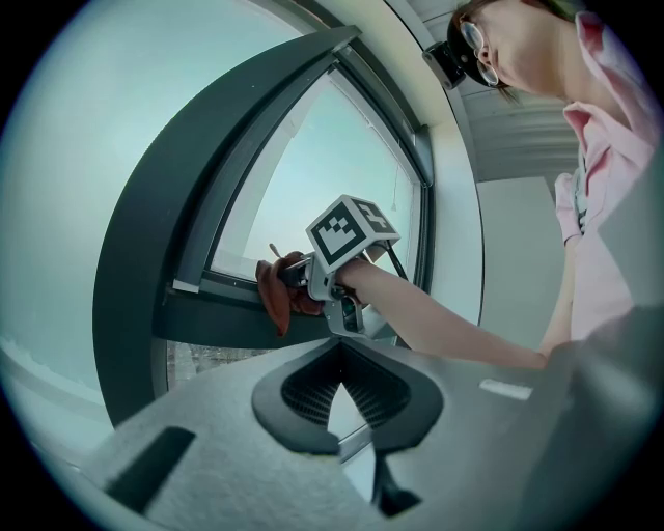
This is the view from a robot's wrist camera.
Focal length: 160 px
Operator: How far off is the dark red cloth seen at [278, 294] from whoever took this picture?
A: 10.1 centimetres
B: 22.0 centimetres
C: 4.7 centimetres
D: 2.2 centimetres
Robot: B
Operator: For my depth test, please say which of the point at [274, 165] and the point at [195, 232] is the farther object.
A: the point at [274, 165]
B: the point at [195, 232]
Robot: A
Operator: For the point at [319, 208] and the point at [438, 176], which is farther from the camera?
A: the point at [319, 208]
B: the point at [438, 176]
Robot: B
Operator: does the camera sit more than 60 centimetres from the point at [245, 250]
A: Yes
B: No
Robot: B
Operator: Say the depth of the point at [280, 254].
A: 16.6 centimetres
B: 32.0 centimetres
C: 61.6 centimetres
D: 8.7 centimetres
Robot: B
